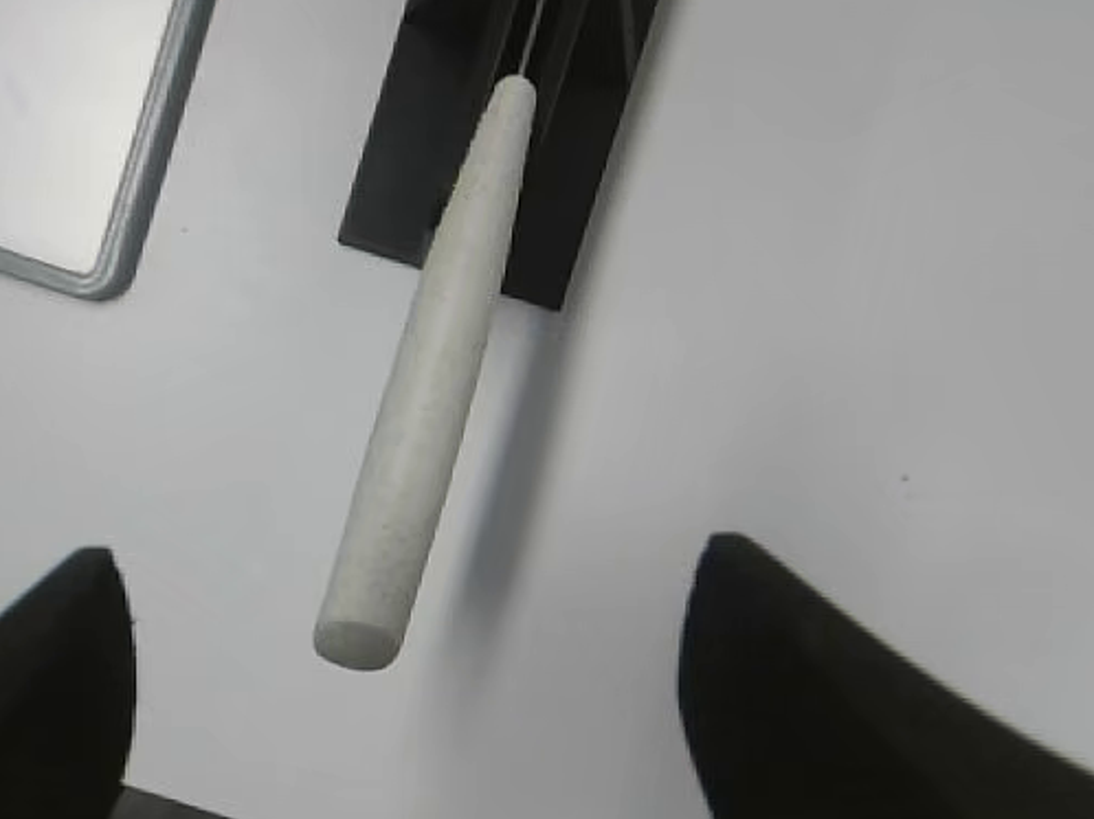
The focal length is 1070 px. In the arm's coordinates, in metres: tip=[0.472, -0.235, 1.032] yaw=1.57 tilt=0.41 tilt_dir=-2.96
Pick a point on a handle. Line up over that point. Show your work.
Handle: at (405, 477)
Spot straight below the gripper: (439, 517)
Error right in the picture ≈ -0.006 m
Error up in the picture ≈ 0.008 m
Picture right, in the arm's axes = (cos(yaw), sin(yaw)) = (cos(1.57), sin(1.57)) = (0.001, 1.000)
Picture up, in the arm's axes = (-sin(yaw), cos(yaw)) = (-1.000, 0.001)
Move = error right · picture right + error up · picture up = -0.006 · (0.001, 1.000) + 0.008 · (-1.000, 0.001) = (-0.008, -0.006) m
Goal = tip + move = (0.472, -0.235) + (-0.008, -0.006) = (0.464, -0.241) m
Distance to move = √((-0.008)² + (-0.006)²) = 0.010 m
Lined up to begin with (within 0.02 m)? 0.010 < 0.02, so yes
